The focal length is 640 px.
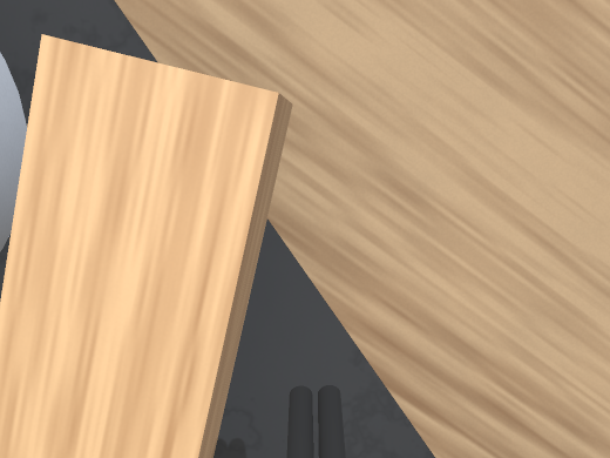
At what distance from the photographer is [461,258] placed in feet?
0.649

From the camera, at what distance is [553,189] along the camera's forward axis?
194 mm

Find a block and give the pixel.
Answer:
(122, 293)

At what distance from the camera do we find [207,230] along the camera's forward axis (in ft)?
0.458

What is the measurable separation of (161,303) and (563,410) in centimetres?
13.7

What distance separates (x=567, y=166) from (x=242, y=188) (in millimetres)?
108

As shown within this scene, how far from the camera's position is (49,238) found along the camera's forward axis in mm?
141

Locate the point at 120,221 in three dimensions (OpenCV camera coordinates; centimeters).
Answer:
(-4.0, -0.2, 14.0)

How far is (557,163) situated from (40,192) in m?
0.143

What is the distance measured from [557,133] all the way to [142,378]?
13.6cm

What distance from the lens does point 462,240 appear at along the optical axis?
197mm

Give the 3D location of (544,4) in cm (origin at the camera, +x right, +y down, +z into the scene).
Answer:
(6.9, -6.5, 18.6)

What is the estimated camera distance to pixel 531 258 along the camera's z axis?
0.647 ft

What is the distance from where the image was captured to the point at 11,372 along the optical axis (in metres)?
0.146

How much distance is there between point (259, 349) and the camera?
0.668 ft
